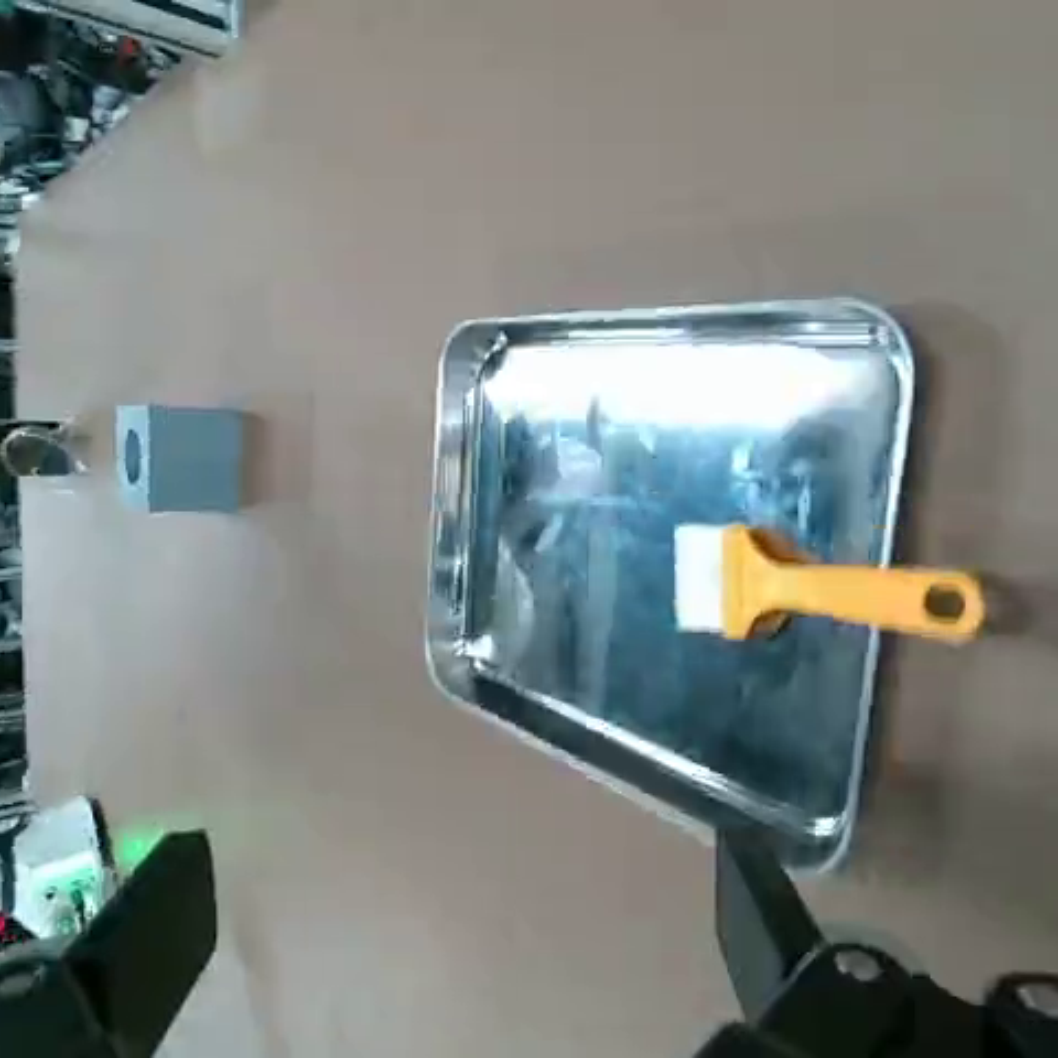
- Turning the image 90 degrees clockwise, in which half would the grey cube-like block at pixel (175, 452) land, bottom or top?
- Top
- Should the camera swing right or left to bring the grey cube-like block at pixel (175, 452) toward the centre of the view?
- Left
